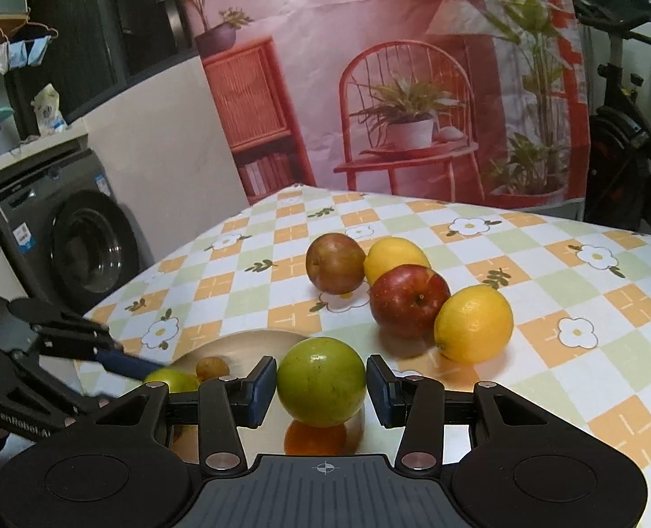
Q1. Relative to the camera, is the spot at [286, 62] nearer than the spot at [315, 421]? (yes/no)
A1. No.

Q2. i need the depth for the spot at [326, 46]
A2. The estimated depth of the spot at [326, 46] from the camera is 776 mm.

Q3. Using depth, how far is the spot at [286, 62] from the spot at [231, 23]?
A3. The Euclidean distance from the spot at [286, 62] to the spot at [231, 23] measures 202 mm.

